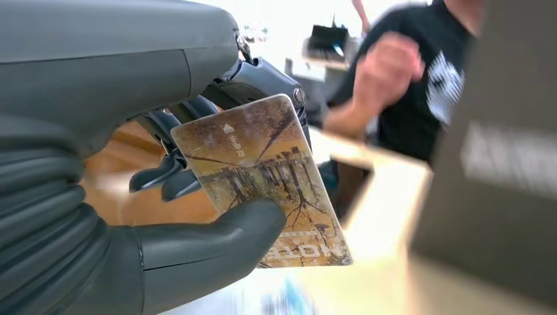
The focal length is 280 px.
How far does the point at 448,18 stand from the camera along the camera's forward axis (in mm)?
567

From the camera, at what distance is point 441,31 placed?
0.563 m
